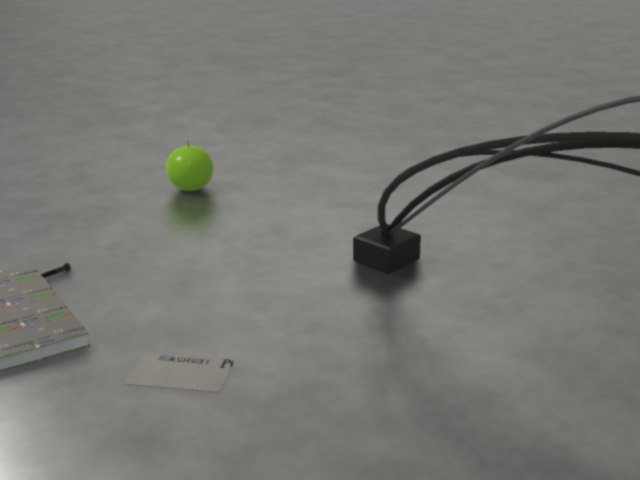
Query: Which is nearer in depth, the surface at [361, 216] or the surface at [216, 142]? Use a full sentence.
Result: For the surface at [361, 216] versus the surface at [216, 142], closer to the camera is the surface at [361, 216].
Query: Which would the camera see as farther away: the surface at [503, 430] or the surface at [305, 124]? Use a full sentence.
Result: In terms of distance to the camera, between the surface at [503, 430] and the surface at [305, 124] the larger belongs to the surface at [305, 124].
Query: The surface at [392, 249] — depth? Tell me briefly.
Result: The camera is separated from the surface at [392, 249] by 95cm.
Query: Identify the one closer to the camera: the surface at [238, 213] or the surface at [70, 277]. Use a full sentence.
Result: In this photo, of the surface at [238, 213] and the surface at [70, 277], the one closer to the camera is the surface at [70, 277].
